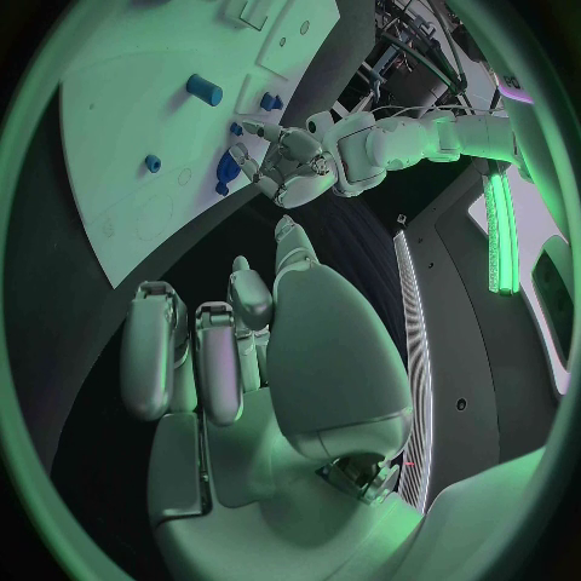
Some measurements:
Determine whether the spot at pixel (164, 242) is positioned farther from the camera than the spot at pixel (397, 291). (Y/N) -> N
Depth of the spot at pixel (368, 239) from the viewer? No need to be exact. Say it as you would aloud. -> one hundred eighty-six centimetres
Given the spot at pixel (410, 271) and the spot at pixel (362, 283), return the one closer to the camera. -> the spot at pixel (362, 283)
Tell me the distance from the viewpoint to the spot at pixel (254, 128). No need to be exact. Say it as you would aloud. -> twenty centimetres
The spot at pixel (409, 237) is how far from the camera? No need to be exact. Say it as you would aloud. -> two hundred fifty-seven centimetres
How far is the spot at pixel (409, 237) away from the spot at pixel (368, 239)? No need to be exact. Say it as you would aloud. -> one hundred fifty-eight centimetres
